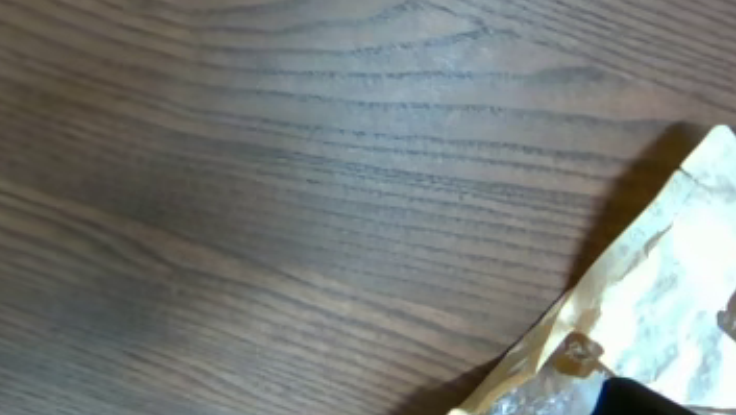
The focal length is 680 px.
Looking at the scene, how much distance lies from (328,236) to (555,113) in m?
0.11

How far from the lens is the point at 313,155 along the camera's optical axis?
0.919 ft

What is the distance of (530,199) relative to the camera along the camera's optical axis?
0.991ft

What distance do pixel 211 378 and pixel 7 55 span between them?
0.522ft

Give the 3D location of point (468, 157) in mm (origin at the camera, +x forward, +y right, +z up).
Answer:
(293, 41, 21)

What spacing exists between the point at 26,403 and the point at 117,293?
63 mm

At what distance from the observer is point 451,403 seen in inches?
12.27

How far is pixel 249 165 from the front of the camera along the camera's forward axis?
276 millimetres

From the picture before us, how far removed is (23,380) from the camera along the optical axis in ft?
0.89

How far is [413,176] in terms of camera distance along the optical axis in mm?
290

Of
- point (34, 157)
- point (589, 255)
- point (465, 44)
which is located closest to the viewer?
point (34, 157)

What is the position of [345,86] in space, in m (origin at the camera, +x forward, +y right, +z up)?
(0.278, -0.010, 0.050)

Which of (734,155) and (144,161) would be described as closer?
(144,161)

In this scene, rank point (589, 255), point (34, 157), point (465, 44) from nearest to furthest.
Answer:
point (34, 157) < point (465, 44) < point (589, 255)

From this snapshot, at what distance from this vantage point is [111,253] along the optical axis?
0.27 metres

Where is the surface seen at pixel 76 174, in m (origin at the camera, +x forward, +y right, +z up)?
(0.262, -0.119, 0.013)

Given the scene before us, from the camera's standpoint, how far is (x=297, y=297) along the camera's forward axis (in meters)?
0.29

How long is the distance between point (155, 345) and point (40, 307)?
0.05m

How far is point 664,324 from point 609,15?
0.13m

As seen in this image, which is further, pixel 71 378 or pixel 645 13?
pixel 645 13

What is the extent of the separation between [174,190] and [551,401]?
17.8cm

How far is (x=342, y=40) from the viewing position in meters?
0.27

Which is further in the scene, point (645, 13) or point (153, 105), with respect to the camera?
point (645, 13)
